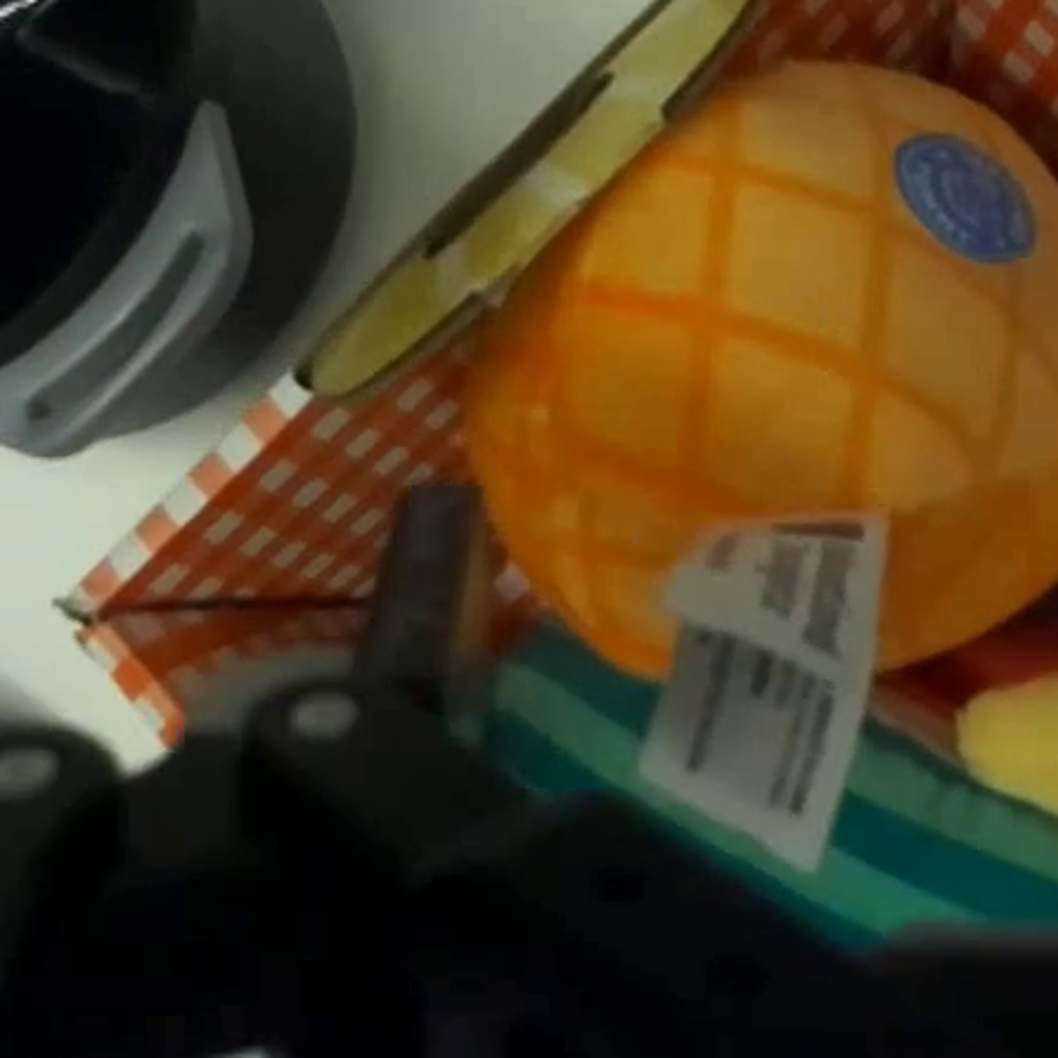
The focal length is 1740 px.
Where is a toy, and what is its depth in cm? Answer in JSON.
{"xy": [817, 323], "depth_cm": 19.6}
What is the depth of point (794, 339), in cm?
19.6
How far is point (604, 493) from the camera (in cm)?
20.3
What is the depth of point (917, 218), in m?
0.205
